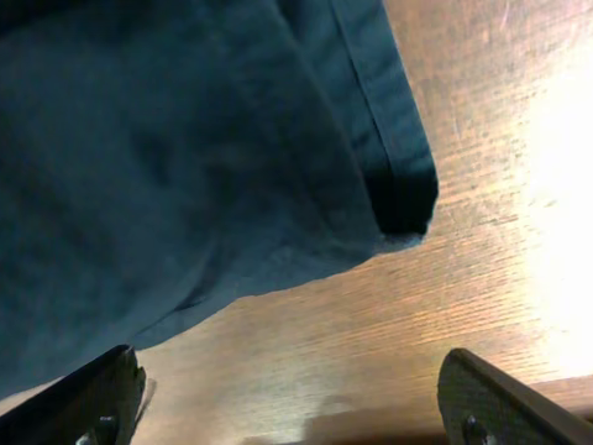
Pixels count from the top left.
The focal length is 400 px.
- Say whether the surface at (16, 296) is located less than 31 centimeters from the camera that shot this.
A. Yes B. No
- A. Yes
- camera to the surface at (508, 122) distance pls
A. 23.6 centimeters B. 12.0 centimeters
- B. 12.0 centimeters
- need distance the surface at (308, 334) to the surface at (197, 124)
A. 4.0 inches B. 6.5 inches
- A. 4.0 inches
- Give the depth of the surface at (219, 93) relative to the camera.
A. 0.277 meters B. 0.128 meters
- B. 0.128 meters
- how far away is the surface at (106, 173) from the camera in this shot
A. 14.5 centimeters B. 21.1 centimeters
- A. 14.5 centimeters
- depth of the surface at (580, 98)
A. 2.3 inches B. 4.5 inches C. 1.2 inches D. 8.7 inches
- B. 4.5 inches
